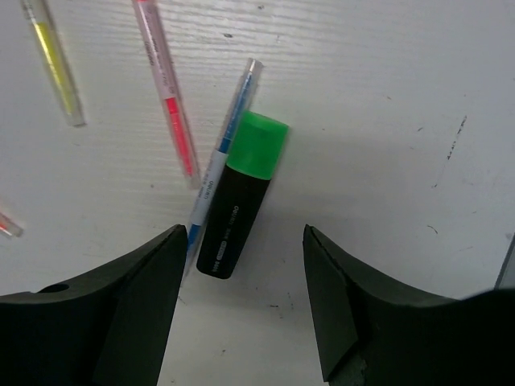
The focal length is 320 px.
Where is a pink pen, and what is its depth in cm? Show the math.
Position in the image: (147, 14)
Edge pixels: (159, 95), (178, 90)
Span in the image = √((178 − 159)² + (95 − 90)²) = 20 px
True span ≈ 1.1 cm
Depth = focal length × true span / span in the image = 320 × 1.1 / 20 = 17.6 cm
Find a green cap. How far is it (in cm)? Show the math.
Position in the image: (256, 148)
Edge pixels: (247, 175), (267, 117)
Span in the image = √((267 − 247)² + (175 − 117)²) = 61 px
True span ≈ 3.3 cm
Depth = focal length × true span / span in the image = 320 × 3.3 / 61 = 17.3 cm
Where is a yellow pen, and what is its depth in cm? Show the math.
Position in the image: (70, 98)
Edge pixels: (45, 64), (65, 57)
Span in the image = √((65 − 45)² + (64 − 57)²) = 21 px
True span ≈ 1.2 cm
Depth = focal length × true span / span in the image = 320 × 1.2 / 21 = 18.3 cm
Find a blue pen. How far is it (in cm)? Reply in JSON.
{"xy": [247, 84], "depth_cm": 17.6}
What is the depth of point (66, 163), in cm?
19.3
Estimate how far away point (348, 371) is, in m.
0.079
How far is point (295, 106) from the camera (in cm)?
18.0
